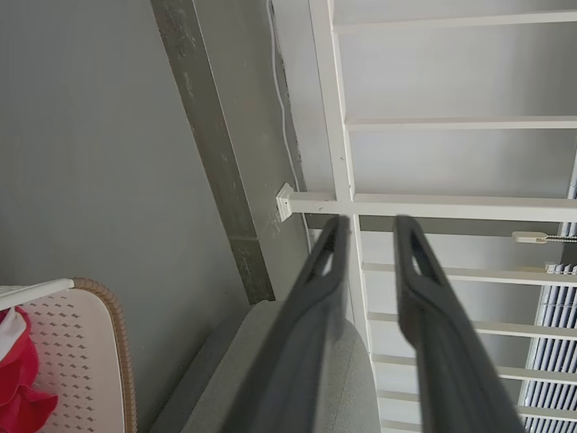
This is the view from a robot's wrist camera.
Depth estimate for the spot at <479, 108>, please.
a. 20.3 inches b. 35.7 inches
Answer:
b. 35.7 inches
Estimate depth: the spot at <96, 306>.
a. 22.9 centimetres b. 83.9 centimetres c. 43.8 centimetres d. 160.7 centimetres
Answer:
c. 43.8 centimetres
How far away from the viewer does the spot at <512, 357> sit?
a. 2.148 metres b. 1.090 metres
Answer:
b. 1.090 metres
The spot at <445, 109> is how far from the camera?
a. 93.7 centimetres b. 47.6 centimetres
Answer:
a. 93.7 centimetres
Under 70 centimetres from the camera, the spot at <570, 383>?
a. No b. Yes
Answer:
a. No
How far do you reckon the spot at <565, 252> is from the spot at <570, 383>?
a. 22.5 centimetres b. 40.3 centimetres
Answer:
b. 40.3 centimetres
